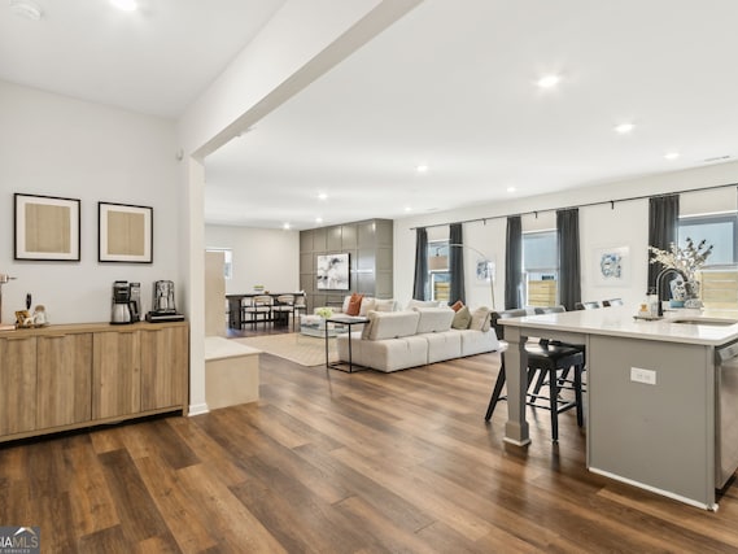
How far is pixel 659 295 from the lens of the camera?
3.37m

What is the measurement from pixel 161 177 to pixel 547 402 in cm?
441

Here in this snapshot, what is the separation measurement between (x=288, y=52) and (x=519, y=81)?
6.07 feet

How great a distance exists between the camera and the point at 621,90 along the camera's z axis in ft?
11.1

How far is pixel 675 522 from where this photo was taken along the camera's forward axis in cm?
210

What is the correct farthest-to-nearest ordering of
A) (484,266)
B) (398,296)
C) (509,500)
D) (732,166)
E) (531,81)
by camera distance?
(398,296) > (484,266) > (732,166) > (531,81) > (509,500)

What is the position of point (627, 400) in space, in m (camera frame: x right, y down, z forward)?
(1.54, 0.73, 2.48)

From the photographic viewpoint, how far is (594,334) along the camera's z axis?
8.58ft

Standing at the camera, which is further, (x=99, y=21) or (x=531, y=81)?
(x=531, y=81)

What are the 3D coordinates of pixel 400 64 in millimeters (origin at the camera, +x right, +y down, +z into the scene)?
(224, -1523, 3004)

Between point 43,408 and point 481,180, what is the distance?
234 inches

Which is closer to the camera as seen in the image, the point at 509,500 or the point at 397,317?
the point at 509,500

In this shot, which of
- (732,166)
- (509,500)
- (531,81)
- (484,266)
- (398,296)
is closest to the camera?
(509,500)

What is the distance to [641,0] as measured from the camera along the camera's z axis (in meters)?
2.31

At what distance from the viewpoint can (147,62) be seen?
309 cm

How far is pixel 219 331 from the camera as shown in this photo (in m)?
6.26

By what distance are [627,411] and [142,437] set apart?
3.43 metres

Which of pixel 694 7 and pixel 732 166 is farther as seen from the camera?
pixel 732 166

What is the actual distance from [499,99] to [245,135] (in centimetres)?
262

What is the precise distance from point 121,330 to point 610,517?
11.9ft

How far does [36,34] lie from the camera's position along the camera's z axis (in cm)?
272

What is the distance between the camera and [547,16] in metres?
2.45

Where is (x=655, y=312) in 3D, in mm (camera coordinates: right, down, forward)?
(2394, 293, 3484)
